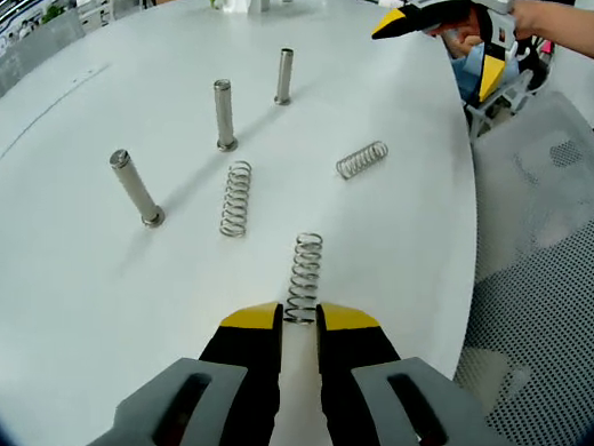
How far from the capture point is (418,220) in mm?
171

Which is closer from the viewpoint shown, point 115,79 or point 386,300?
point 386,300

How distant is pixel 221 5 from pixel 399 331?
752 millimetres

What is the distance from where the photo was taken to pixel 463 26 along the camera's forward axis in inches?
6.60

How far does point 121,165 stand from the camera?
0.093 m

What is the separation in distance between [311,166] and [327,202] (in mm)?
35

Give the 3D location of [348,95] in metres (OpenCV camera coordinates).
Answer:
(0.061, -0.147, 0.250)

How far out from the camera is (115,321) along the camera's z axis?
105mm

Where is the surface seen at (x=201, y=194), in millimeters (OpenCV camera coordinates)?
(-65, -18, 157)

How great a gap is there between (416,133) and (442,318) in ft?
0.638

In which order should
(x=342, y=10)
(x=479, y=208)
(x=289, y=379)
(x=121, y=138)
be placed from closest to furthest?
(x=289, y=379)
(x=121, y=138)
(x=479, y=208)
(x=342, y=10)

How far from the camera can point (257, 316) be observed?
3.88 inches

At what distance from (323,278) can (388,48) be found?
1.719ft

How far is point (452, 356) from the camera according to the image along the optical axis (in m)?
0.120

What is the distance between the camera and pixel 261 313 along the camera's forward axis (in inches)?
3.98

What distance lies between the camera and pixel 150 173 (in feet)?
0.522

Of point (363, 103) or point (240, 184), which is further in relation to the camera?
point (363, 103)

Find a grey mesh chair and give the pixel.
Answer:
(558, 275)
